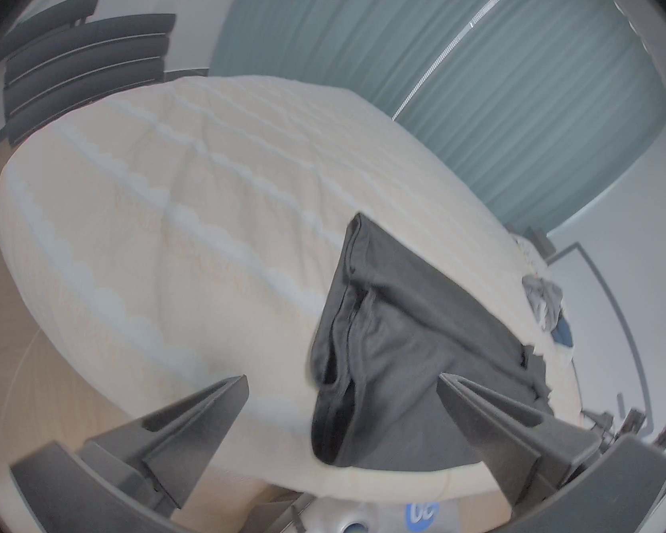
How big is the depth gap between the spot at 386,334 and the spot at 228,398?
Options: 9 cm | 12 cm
9 cm
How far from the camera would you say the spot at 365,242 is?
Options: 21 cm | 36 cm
21 cm
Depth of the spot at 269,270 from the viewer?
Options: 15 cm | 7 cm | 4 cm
15 cm
